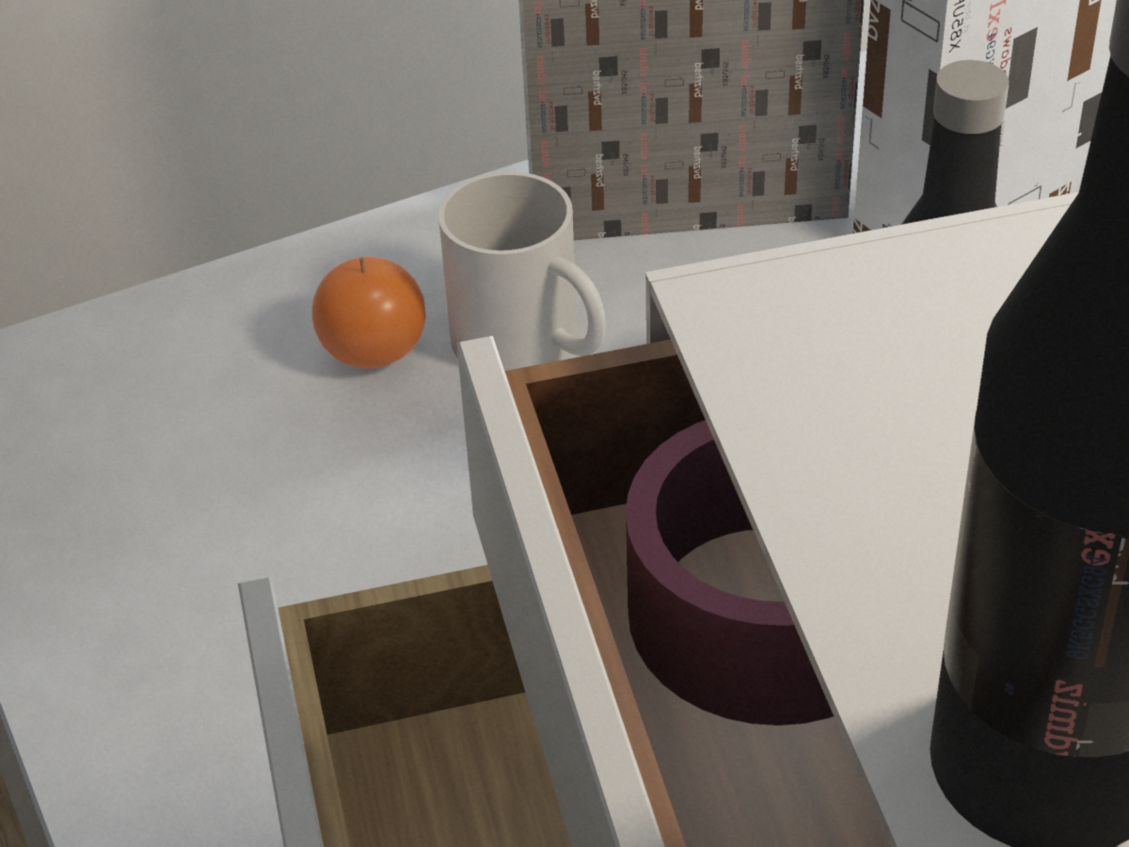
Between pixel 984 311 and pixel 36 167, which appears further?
pixel 36 167

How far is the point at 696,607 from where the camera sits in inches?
24.66

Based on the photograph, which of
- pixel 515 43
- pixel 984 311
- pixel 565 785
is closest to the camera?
pixel 565 785

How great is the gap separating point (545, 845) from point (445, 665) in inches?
3.01

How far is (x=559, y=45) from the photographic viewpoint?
118.4cm

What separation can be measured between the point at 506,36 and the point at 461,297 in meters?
0.47

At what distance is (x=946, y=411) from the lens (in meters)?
0.63

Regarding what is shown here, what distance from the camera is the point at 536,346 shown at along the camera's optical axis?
117.9cm

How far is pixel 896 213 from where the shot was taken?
1218 mm

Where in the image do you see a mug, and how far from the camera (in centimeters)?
(516, 280), 114.2 centimeters

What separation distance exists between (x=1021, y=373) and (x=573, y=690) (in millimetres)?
185

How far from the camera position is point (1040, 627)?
45.8 centimetres

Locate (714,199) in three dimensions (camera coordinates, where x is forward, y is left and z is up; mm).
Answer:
(1270, -92, 137)

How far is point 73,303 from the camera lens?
1.55 m

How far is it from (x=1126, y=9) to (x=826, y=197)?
35.70 inches

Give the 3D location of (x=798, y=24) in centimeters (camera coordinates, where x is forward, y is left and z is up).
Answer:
(118.9, -13.5, 22.9)

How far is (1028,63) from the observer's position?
117.6cm

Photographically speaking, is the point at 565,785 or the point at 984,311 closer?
the point at 565,785
